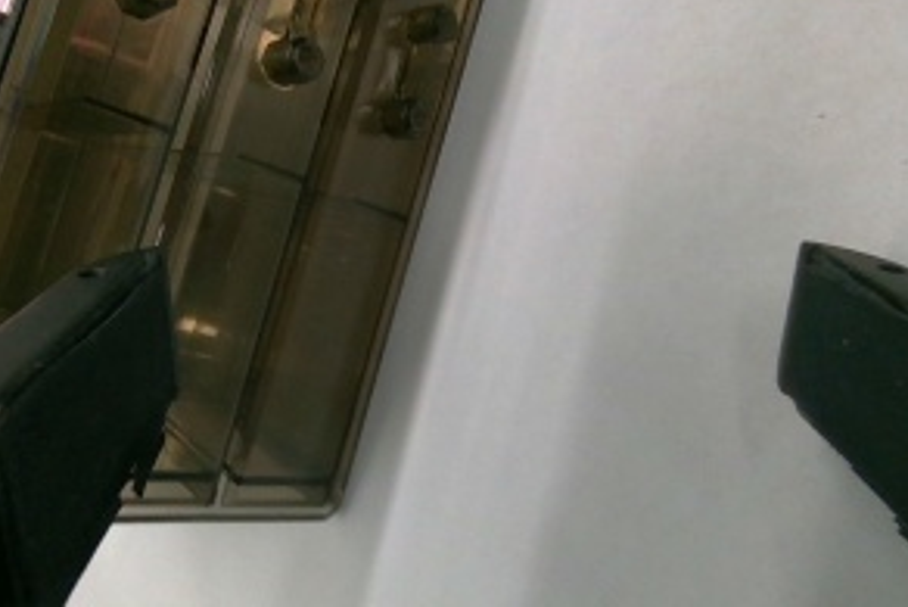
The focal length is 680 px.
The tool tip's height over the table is 4.1 centimeters.
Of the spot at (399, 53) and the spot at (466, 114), the spot at (466, 114) is lower.
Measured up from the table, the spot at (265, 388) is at 3.3 centimeters.
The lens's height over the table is 12.4 centimeters.
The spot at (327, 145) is 3.5 centimeters above the table.
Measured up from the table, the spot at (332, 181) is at 3.1 centimeters.
